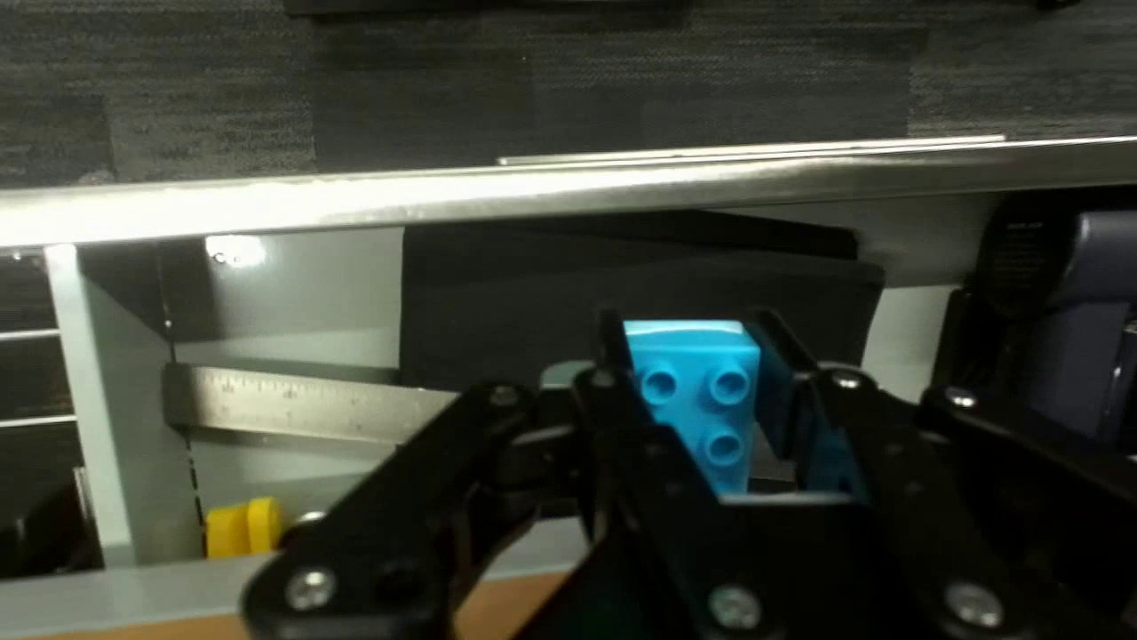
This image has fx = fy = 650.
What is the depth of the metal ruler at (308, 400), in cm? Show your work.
Physical span ~ 2.8 cm
Endpoints: (305, 437), (310, 378)
Span in the image = sqrt((310 - 305)**2 + (437 - 378)**2) = 59 px
Distance = focal length * physical span / span in the image = 650 * 2.8 / 59 = 30.8 cm
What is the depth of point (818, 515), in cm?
9.3
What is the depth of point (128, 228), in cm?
22.9
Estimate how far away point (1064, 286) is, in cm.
28.2
